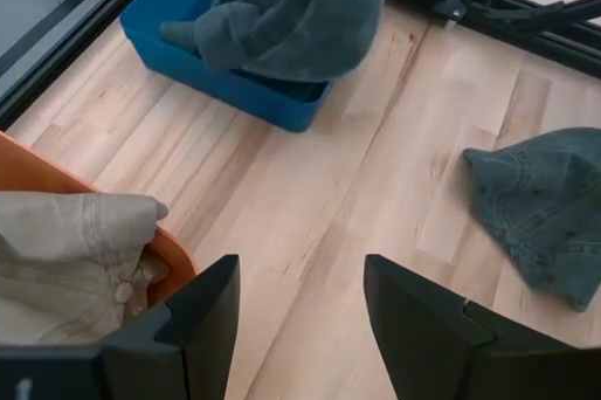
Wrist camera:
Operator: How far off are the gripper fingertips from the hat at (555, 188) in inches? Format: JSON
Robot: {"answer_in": 17.0}
